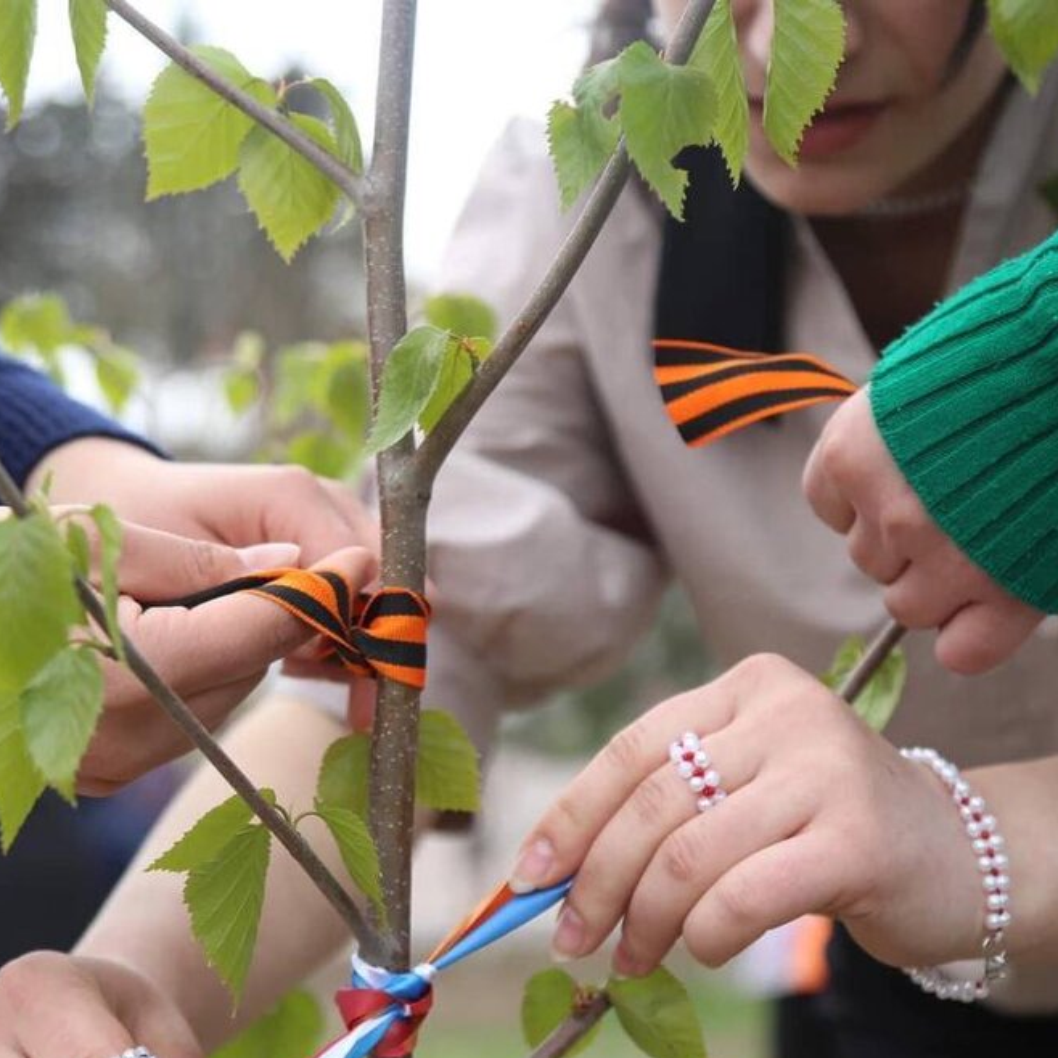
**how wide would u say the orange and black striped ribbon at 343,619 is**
0.022 meters

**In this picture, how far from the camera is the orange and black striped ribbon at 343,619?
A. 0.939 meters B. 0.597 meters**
A

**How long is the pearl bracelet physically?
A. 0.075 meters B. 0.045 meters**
A

